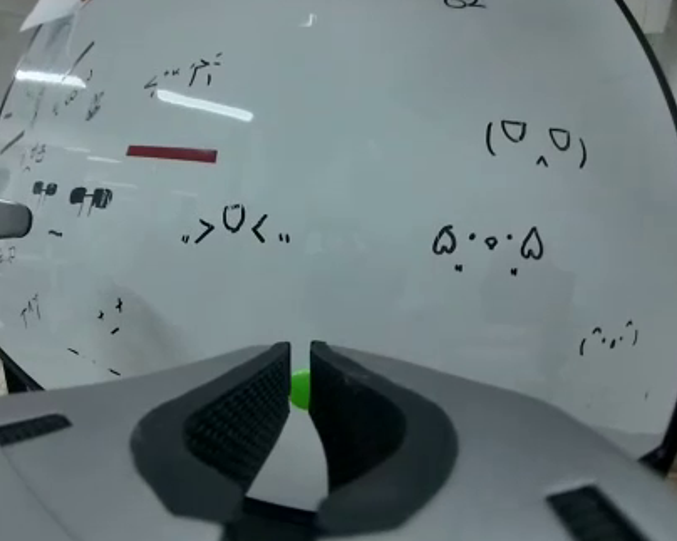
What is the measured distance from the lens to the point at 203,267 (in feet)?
0.551

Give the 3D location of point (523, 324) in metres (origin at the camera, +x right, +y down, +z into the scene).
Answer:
(0.123, 0.040, 0.155)

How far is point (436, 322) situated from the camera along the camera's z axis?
159 millimetres

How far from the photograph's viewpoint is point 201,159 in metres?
0.163

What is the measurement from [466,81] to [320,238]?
160 mm

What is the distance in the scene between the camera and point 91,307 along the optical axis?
0.180 meters

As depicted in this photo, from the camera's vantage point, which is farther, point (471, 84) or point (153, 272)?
point (153, 272)

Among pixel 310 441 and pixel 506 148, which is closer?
pixel 506 148

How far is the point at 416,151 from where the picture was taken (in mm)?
153

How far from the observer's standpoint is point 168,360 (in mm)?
175

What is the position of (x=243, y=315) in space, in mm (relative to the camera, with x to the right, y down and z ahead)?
(-64, 33, 168)

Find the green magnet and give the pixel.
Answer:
(302, 389)

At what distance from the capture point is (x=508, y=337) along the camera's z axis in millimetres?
156

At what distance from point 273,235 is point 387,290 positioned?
82mm

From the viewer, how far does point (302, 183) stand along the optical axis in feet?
0.524

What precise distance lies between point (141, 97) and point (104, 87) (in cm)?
8.5

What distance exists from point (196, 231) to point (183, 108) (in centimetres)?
11.4
